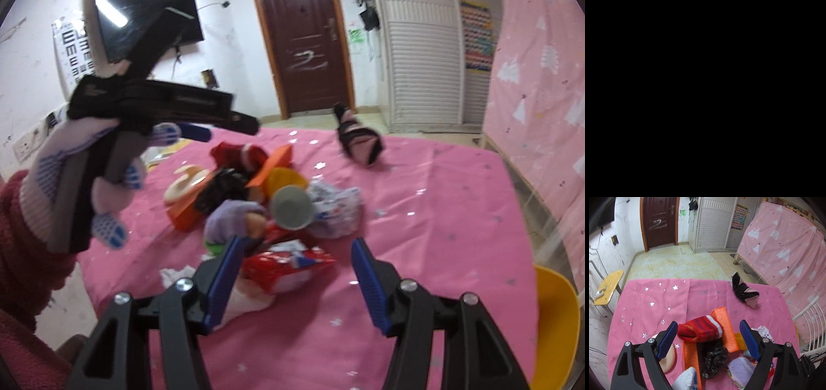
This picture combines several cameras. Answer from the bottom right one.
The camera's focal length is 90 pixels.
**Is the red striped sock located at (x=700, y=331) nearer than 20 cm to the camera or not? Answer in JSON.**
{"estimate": true}

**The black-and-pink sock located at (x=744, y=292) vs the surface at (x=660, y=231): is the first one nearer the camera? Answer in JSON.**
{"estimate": true}

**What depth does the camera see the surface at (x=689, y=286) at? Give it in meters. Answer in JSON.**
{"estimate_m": 0.239}

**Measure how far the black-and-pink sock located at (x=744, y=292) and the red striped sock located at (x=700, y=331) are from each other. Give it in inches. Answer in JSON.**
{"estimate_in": 6.0}

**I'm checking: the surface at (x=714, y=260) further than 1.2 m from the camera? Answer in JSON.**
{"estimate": true}

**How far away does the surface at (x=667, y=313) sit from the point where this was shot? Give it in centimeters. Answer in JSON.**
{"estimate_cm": 18.8}

